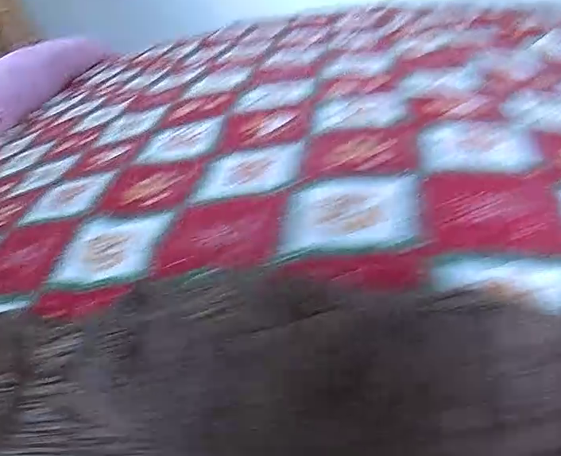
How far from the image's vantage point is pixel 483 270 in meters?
0.254

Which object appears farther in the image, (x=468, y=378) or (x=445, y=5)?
(x=445, y=5)

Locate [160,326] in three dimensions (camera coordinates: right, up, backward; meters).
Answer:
(-0.071, -0.057, -0.280)

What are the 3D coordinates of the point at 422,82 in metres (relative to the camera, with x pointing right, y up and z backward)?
(0.159, 0.175, -0.532)

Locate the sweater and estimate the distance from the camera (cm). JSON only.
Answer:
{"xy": [265, 415], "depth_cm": 20.2}

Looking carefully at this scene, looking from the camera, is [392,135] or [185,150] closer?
[392,135]

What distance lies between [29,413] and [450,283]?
0.815 feet

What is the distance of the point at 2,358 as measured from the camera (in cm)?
28.4

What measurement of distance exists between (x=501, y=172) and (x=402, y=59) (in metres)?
0.349

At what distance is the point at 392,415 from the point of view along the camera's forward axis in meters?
0.182

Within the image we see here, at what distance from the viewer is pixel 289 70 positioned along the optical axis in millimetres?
672

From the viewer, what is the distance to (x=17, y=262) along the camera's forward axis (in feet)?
1.292

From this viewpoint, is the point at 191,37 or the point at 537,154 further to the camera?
the point at 191,37

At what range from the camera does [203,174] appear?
450 millimetres

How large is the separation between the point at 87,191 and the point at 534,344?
0.431 meters

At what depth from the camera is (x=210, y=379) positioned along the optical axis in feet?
0.756

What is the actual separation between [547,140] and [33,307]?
43.5 cm

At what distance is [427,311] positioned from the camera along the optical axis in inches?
8.61
